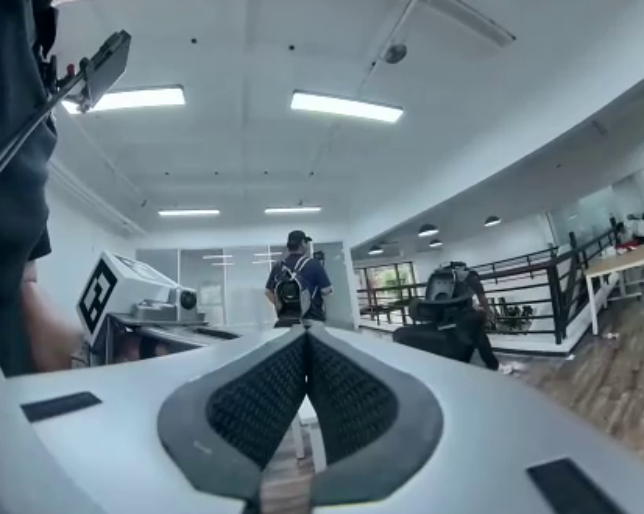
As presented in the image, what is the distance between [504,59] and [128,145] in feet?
17.95

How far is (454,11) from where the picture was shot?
4.288 ft

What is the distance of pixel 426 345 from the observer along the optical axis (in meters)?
1.19

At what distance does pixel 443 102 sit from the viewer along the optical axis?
9.119 ft

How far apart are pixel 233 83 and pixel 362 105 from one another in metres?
1.61

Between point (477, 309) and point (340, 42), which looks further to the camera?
point (340, 42)

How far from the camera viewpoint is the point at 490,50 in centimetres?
179.2

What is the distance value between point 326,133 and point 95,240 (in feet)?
15.37

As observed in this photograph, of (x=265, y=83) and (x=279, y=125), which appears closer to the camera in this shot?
(x=265, y=83)

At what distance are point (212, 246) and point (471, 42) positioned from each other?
5.72 meters

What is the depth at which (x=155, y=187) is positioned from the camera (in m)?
4.12

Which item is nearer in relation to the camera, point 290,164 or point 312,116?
point 312,116

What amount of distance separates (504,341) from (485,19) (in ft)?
12.12

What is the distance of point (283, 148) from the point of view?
361.6cm

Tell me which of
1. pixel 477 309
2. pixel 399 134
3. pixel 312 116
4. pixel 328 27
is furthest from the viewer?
pixel 399 134

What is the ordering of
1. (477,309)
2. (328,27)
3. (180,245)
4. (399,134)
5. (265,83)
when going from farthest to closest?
1. (180,245)
2. (399,134)
3. (265,83)
4. (328,27)
5. (477,309)

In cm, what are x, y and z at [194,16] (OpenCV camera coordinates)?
(-117.3, -215.1, 125.2)

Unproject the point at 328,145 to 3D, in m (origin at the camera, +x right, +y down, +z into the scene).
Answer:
(0.124, -1.879, 3.666)

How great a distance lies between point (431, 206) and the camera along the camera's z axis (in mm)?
3409

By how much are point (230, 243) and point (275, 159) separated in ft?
7.25

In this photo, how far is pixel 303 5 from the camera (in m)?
1.38

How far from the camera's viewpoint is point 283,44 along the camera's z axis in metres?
1.77

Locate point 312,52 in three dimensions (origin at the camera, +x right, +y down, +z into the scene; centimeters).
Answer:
(-7.2, -218.3, 191.7)
